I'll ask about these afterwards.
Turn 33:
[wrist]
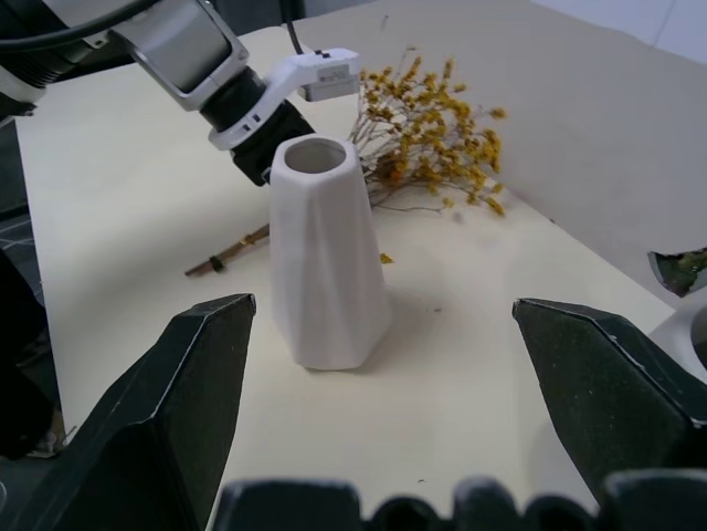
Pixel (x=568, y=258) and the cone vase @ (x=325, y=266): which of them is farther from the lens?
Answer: pixel (x=568, y=258)
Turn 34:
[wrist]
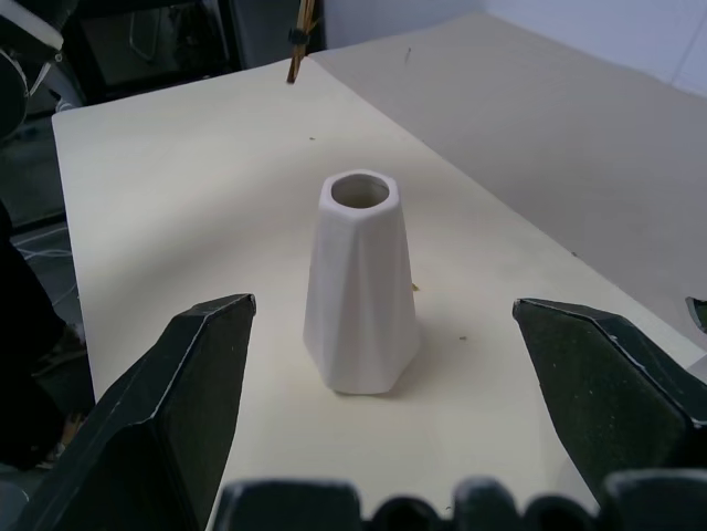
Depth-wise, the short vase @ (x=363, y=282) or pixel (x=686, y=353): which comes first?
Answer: short vase @ (x=363, y=282)
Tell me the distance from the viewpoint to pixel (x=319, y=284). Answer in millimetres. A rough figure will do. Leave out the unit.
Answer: 251
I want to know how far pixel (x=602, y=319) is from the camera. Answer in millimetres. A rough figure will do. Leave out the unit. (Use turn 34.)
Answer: 76
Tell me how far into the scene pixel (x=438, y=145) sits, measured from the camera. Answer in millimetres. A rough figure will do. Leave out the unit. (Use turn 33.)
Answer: 404
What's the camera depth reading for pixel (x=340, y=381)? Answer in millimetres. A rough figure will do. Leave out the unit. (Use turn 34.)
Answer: 287
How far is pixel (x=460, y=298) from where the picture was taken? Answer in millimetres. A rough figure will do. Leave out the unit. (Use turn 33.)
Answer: 331
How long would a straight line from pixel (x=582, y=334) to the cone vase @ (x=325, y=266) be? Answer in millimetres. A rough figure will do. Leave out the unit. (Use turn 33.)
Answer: 159
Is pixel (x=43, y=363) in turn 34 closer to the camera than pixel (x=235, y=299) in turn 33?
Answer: no
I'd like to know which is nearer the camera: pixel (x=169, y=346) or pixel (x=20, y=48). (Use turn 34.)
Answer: pixel (x=169, y=346)
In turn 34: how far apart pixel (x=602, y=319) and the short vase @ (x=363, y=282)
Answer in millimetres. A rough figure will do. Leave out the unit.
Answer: 163
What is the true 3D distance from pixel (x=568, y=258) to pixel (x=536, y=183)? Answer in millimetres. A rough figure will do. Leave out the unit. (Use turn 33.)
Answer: 97
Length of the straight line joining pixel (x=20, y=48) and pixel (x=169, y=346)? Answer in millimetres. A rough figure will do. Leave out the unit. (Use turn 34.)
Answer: 284
